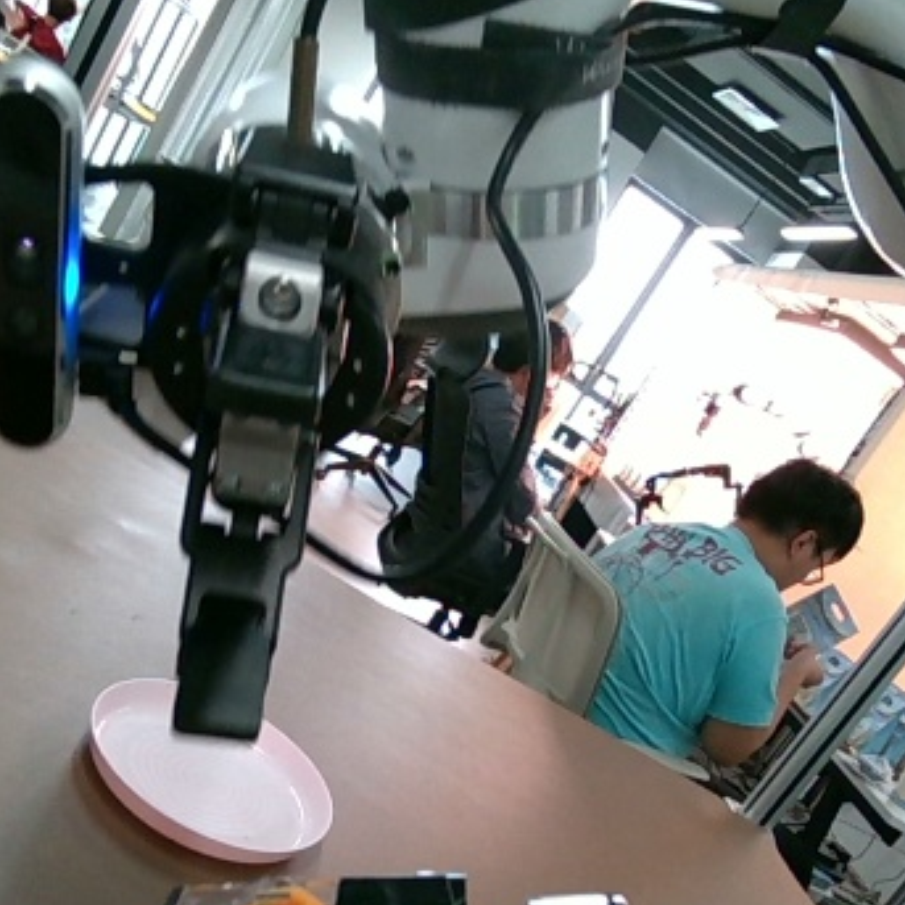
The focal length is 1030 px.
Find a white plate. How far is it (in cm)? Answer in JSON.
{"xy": [238, 800], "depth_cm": 73.8}
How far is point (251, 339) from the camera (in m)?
0.288
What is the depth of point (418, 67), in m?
0.363
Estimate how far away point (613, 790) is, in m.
1.251
